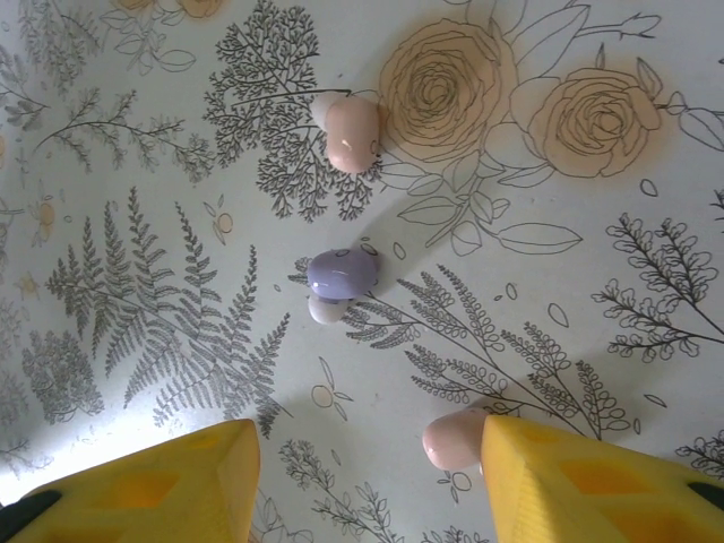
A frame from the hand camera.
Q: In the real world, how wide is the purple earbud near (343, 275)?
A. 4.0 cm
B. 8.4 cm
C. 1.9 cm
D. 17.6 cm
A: C
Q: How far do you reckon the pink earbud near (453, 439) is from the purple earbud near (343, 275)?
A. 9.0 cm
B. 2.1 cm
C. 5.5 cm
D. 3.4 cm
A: C
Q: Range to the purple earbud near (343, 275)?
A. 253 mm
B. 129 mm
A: B
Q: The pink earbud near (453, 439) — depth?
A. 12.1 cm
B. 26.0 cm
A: A
